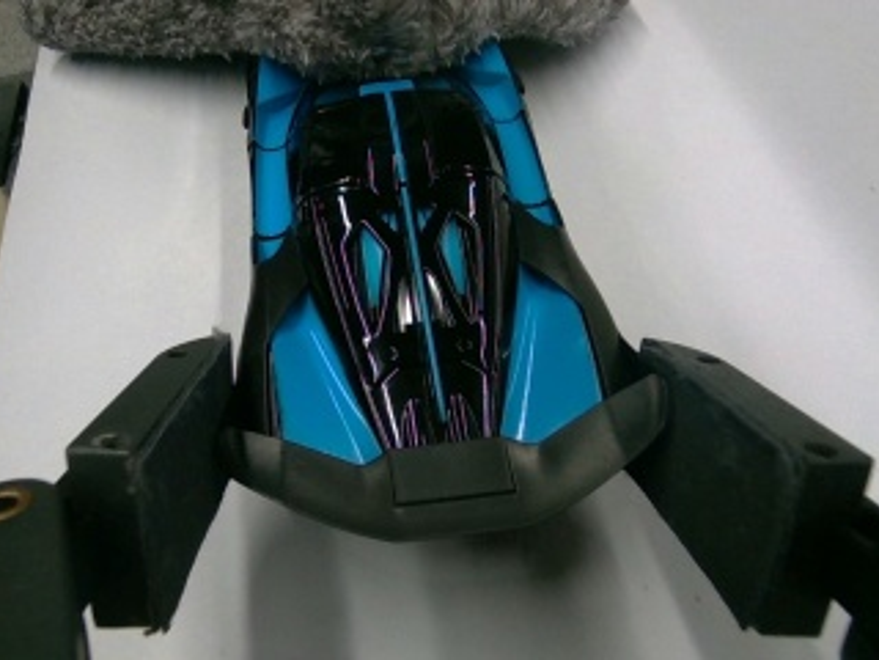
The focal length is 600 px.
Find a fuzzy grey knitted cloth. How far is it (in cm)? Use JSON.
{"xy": [336, 37], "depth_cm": 12.3}
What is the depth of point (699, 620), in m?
0.100
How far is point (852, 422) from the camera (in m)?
0.116
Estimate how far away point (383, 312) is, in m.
0.088
